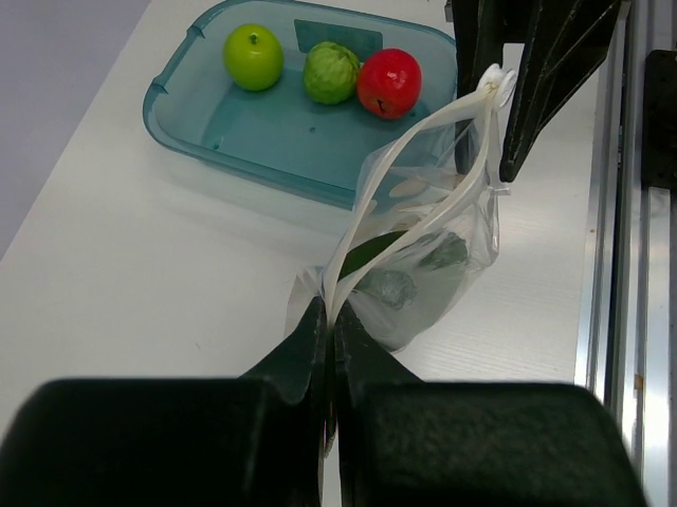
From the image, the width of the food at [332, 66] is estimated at 66mm.
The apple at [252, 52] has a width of 74mm.
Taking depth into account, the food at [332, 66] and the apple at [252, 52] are 112mm apart.
